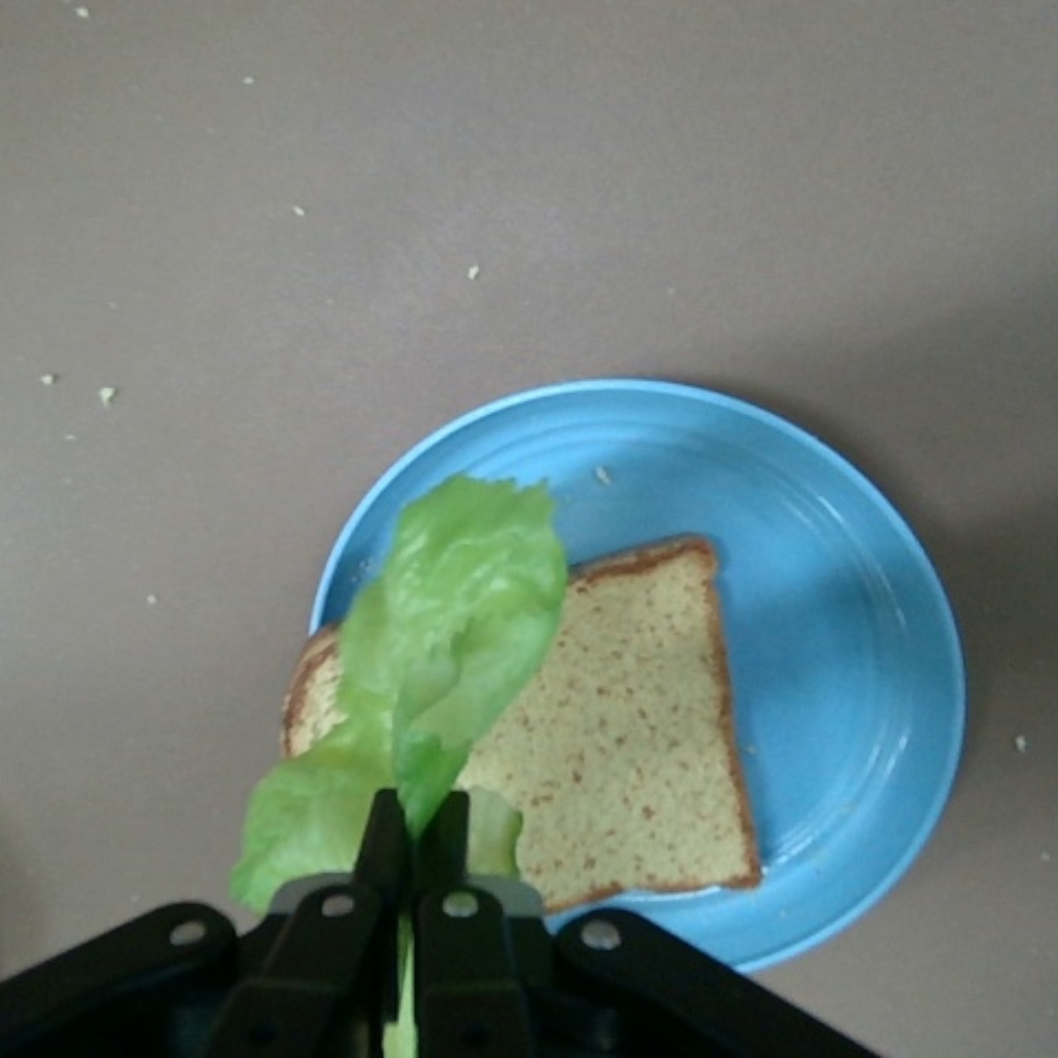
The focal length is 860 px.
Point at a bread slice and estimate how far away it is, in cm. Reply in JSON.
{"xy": [644, 728], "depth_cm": 26.4}
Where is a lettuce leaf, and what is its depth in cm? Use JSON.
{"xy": [433, 640], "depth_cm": 15.6}
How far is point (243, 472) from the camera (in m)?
0.30
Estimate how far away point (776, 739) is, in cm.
27.4
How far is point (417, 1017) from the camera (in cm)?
9.2
